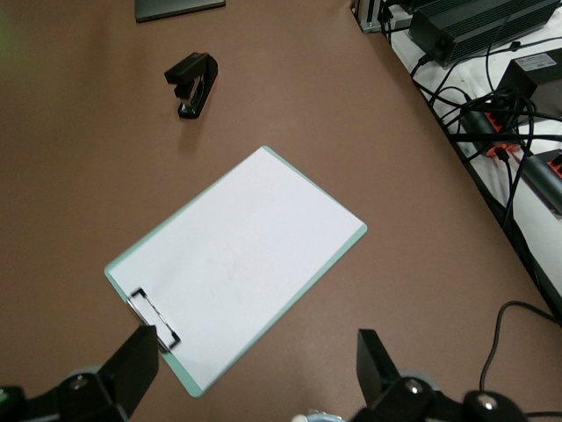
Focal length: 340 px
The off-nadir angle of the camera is 30 degrees.
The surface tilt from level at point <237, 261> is 0 degrees.
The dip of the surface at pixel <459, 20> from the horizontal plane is 1 degree.
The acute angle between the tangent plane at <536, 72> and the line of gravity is 88 degrees.
